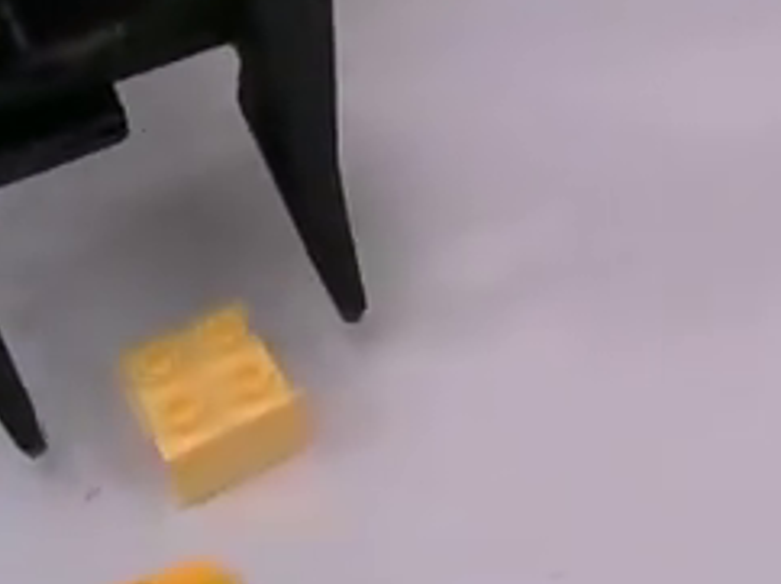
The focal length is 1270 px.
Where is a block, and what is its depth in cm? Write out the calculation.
Location: (208, 388)
Endpoints: (182, 330), (251, 476)
Size in the image = √((251 - 182)² + (476 - 330)²) = 161 px
True size ≈ 3.8 cm
Depth = focal length · true size / size in the image = 1270 · 3.8 / 161 = 30.0 cm
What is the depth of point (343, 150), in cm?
36.4
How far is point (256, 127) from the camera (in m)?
0.310
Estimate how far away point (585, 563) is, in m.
0.267
